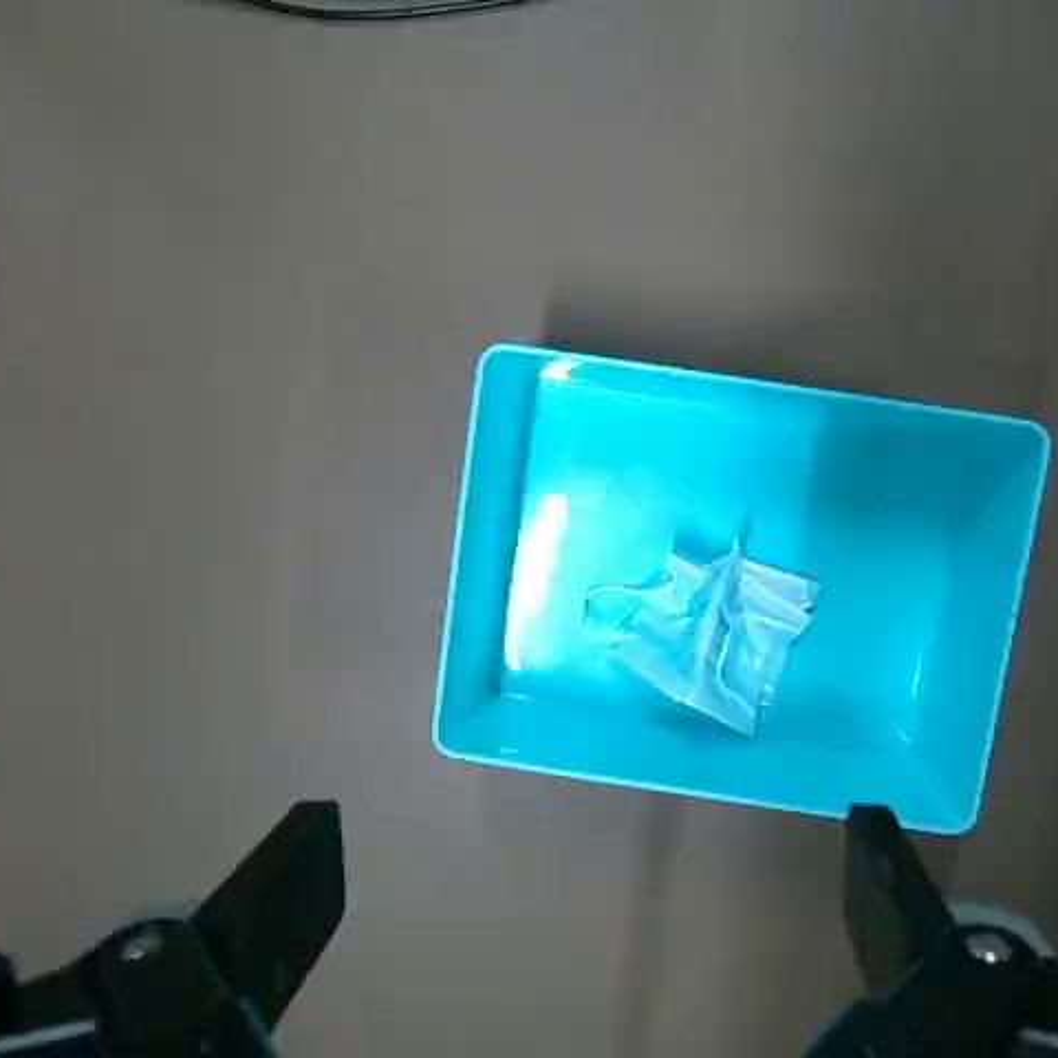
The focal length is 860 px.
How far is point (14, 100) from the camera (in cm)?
57.2
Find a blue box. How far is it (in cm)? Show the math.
Location: (486, 552)
Edge pixels: (456, 547), (1013, 632)
Size in the image = sqrt((1013 - 456)^2 + (632 - 547)^2) = 563 px
True size: about 32.4 cm
Depth = focal length * true size / size in the image = 860 * 32.4 / 563 = 49.5 cm
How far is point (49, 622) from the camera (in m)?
0.608
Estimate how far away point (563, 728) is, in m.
0.560
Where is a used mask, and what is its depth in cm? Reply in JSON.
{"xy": [704, 622], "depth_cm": 53.4}
